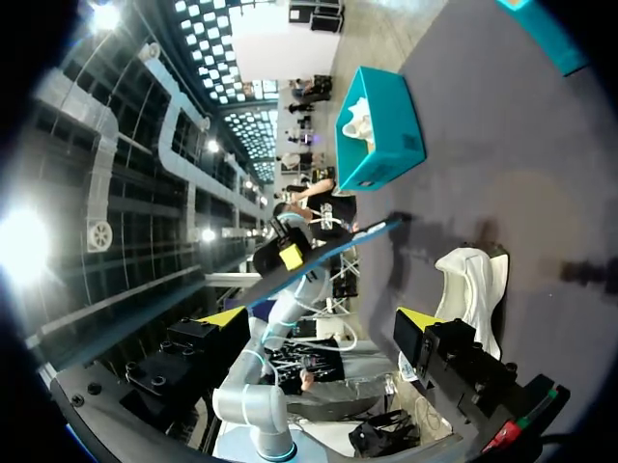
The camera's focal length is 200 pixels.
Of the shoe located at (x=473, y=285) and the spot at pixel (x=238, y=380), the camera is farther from the spot at pixel (x=238, y=380).
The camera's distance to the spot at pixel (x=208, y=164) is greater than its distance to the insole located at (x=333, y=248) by 5.95 metres.
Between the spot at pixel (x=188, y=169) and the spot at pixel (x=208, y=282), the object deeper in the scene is the spot at pixel (x=208, y=282).
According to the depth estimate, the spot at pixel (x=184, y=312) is 5.07 metres from the camera.
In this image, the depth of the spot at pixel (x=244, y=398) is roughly 0.35 metres.
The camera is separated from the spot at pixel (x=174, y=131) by 4.02 metres.
